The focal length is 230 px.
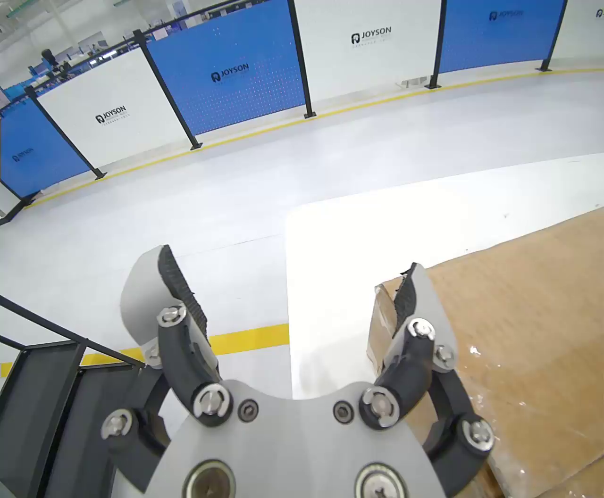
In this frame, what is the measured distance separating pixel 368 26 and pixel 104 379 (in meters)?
3.272

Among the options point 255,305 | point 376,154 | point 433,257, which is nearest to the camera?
point 433,257

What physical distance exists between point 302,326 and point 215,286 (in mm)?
1039

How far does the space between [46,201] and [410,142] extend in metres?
4.216

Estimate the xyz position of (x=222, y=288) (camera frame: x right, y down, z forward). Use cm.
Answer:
(-38.4, 20.0, 124.1)

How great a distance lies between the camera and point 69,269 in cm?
164.5

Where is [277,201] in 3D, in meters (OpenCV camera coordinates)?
(-0.103, -0.363, 1.627)

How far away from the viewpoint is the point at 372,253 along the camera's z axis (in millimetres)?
375

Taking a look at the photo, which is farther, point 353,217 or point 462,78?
point 462,78

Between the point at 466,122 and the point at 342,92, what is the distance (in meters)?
1.258

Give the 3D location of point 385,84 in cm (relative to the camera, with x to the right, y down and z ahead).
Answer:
(100.2, -180.0, 233.4)

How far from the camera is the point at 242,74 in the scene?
2.200 m

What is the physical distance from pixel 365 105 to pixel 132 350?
9.543ft

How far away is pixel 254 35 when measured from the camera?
198.2 cm

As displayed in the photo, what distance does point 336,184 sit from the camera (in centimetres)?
160.9

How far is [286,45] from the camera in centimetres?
204.3

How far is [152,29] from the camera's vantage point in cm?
188.4

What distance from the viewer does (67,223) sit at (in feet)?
7.026

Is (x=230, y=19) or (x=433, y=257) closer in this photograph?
(x=433, y=257)

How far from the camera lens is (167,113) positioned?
2.426m

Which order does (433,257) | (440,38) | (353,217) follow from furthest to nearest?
(440,38) > (353,217) > (433,257)

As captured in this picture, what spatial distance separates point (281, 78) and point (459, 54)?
1.852 meters

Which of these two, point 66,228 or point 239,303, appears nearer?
point 239,303
